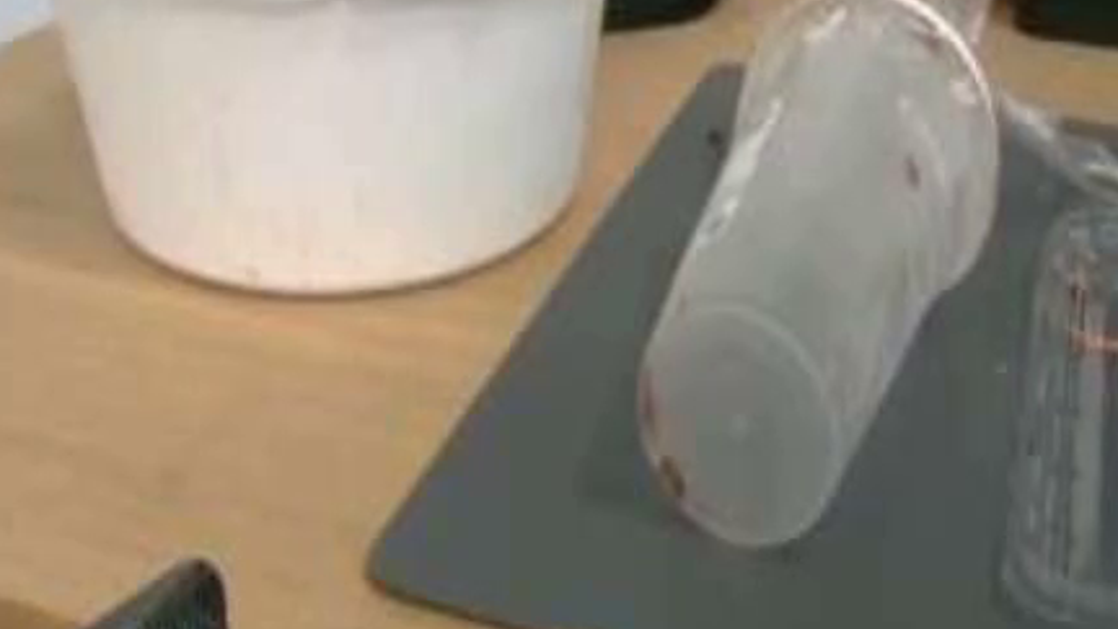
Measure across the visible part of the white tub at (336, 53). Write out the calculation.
Actual size ≈ 17.9 cm
Edge pixels: (68, 53), (593, 53)
Size in pixels = 593 - 68 = 525 px
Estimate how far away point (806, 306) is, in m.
0.318
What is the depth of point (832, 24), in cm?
39.7
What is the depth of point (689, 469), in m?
0.335
